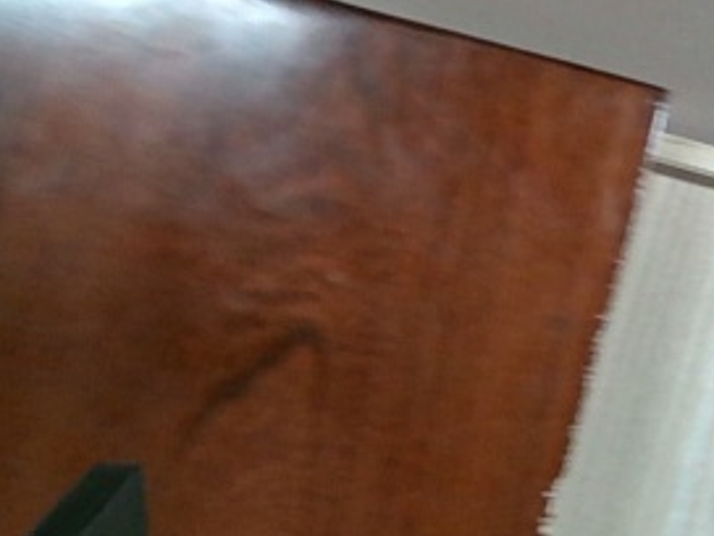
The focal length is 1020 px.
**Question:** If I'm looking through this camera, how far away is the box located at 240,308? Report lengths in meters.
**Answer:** I'd say 0.375 m.

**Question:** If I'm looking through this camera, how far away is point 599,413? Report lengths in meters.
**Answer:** I'd say 0.439 m.

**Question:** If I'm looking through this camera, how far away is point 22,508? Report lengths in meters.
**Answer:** I'd say 0.398 m.

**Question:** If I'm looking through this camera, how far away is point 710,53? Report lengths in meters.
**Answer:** I'd say 0.531 m.

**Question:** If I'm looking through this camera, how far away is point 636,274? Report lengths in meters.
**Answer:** I'd say 0.430 m.

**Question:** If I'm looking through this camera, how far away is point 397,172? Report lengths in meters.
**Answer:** I'd say 0.359 m.

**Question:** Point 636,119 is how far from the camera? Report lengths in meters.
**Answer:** 0.342 m.

